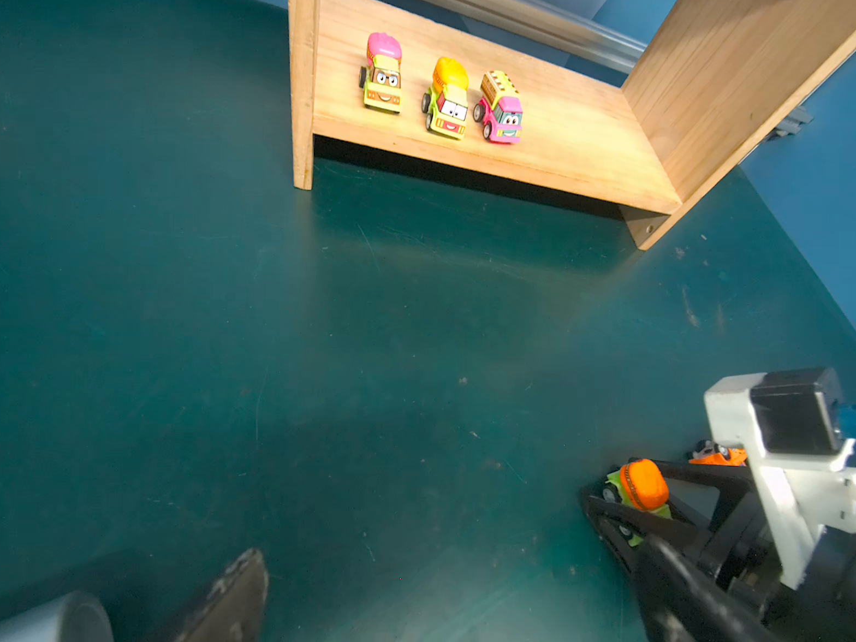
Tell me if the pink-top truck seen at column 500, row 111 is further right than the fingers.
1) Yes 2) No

1

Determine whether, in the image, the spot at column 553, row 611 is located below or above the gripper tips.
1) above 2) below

2

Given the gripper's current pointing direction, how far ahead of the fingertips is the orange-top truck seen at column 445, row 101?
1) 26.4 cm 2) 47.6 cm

1

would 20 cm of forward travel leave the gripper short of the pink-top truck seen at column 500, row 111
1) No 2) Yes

2

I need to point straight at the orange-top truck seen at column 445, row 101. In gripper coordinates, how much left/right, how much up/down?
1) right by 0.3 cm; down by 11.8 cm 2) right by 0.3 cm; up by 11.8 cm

2

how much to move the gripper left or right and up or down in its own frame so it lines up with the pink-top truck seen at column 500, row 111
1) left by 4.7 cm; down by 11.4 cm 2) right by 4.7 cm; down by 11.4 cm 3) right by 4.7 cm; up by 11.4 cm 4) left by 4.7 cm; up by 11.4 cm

3

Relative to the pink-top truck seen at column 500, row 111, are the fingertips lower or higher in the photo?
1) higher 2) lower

2

